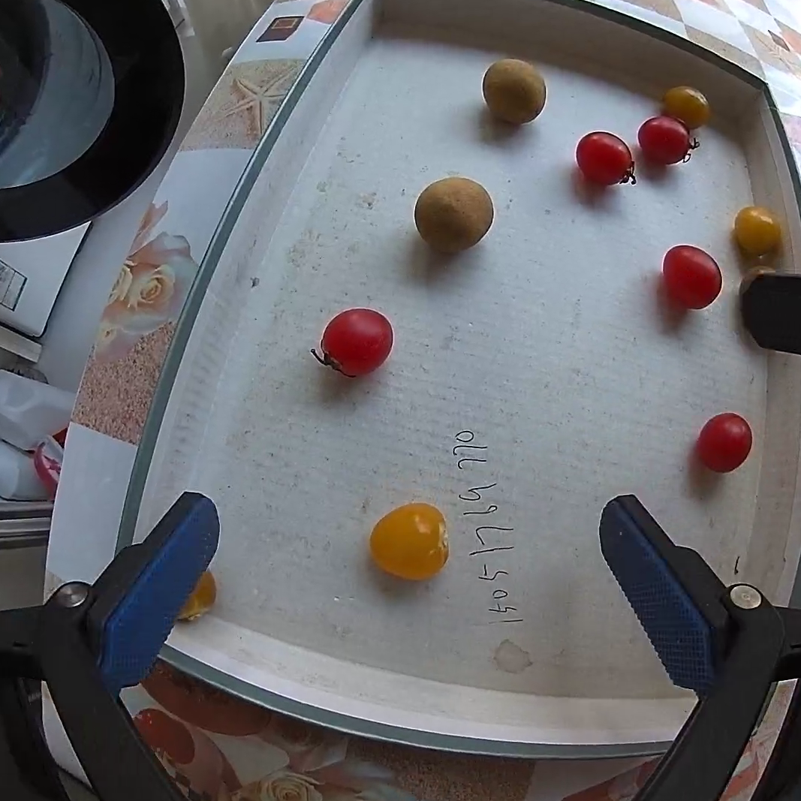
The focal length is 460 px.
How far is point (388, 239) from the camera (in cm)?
15.8
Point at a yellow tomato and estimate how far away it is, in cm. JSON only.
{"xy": [409, 540], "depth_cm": 11.7}
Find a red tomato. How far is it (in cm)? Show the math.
Location: (359, 340)
Endpoints: (339, 371), (374, 310)
Size in pixels = sqrt((374 - 339)**2 + (371 - 310)**2) = 70 px
Real size ~ 2.1 cm
Depth = focal length * real size / size in pixels = 460 * 2.1 / 70 = 13.8 cm
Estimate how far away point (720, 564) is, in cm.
13.0
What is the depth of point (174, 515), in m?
0.089
